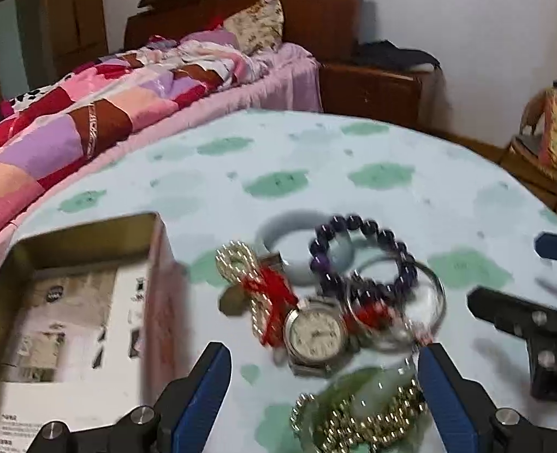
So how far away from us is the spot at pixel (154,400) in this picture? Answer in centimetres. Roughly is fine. 13 cm
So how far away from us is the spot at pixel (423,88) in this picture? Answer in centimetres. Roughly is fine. 135 cm
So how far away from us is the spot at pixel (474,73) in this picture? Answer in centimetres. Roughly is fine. 144 cm
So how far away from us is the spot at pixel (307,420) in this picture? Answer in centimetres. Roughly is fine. 14 cm
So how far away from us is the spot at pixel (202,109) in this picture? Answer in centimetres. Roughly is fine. 111 cm
